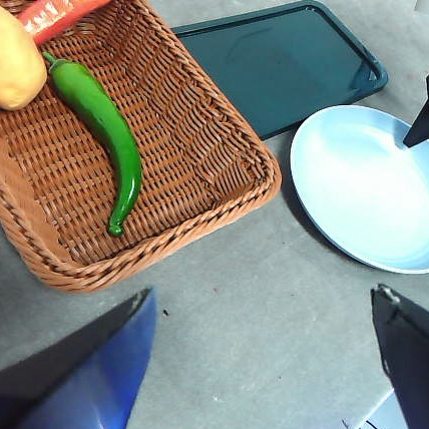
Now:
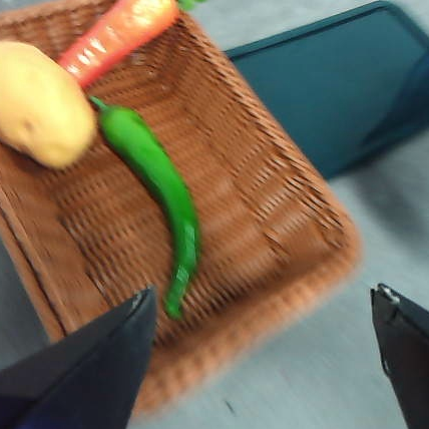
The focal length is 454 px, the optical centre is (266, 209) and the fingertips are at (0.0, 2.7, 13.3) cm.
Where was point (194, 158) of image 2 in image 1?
[136, 113]
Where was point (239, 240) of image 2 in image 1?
[175, 178]
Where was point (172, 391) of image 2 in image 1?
[113, 276]
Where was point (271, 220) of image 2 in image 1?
[204, 162]
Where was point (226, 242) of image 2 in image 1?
[164, 180]
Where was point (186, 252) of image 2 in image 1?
[129, 183]
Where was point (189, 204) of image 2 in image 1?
[132, 145]
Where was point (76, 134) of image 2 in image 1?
[30, 77]
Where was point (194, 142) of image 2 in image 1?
[136, 100]
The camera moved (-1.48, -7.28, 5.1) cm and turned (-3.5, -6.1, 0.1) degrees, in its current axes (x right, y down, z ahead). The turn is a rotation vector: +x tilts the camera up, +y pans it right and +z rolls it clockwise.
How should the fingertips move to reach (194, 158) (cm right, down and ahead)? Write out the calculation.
Match in image 1: (136, 113)
Lens distortion: small
With the camera's turn undone = (136, 113) rotated by (3.5, 6.1, -0.1) degrees = (185, 87)
Disparity in y = 87 - 158 = -71 px
Pixels from centre = 87 - 209 = -122 px
Depth = (focal length * move down - pixels from centre * move ahead) / disparity = (454 * (-7.28) - (-122) * 5.1) / (-71) = (-3305.12 - (-622.2)) / (-71) = -2682.92 / (-71) = 37.8 cm
Right of the camera = (x - centre x) * depth / focal length = (194 - 266) * 37.8 / 454 = -6.0 cm
Down from the camera = (y - centre y) * depth / focal length = (158 - 209) * 37.8 / 454 = -4.2 cm
From the fingertips = (right, down, depth) - fingertips = (-6.0, -4.2, 37.8) - (0.0, 2.7, 13.3) = (-6.0, -6.9, 24.5) cm
Between the fingers? no
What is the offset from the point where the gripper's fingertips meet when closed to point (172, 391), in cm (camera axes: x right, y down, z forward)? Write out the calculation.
Match in image 1: (113, 276)
Lens distortion: small
With the camera's turn undone = (113, 276) rotated by (3.5, 6.1, -0.1) degrees = (166, 247)
Disparity in y = 247 - 391 = -144 px
Pixels from centre = 247 - 209 = 38 px
Depth = (focal length * move down - pixels from centre * move ahead) / disparity = (454 * (-7.28) - 38 * 5.1) / (-144) = (-3305.12 - 193.8) / (-144) = -3498.92 / (-144) = 24.3 cm
Right of the camera = (x - centre x) * depth / focal length = (172 - 266) * 24.3 / 454 = -5.0 cm
Down from the camera = (y - centre y) * depth / focal length = (391 - 209) * 24.3 / 454 = 9.7 cm
From the fingertips = (right, down, depth) - fingertips = (-5.0, 9.7, 24.3) - (0.0, 2.7, 13.3) = (-5.0, 7.0, 11.0) cm
Between the fingers? no
